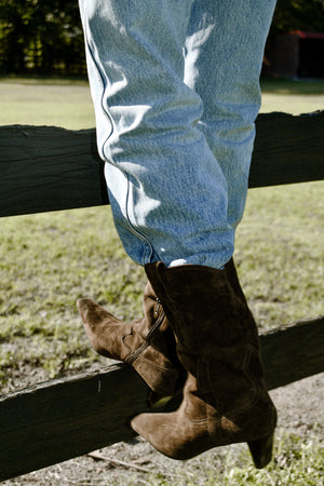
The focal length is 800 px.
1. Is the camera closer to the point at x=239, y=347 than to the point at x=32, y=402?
Yes.
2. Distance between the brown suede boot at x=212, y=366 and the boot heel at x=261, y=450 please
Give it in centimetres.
Around 21 cm.
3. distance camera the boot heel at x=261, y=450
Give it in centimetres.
Around 133 cm.
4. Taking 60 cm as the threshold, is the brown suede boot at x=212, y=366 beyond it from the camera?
Yes.
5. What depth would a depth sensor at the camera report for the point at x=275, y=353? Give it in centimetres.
Around 168 cm.
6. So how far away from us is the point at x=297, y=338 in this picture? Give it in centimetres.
Around 172 cm.
